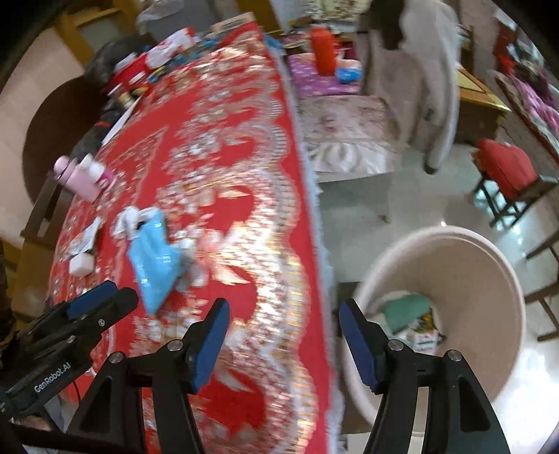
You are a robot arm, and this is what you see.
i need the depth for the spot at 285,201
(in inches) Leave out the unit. 8.9
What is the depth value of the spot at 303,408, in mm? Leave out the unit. 146
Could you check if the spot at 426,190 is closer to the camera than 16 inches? No
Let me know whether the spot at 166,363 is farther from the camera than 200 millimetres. No
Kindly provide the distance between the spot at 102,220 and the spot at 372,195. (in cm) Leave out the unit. 111.6
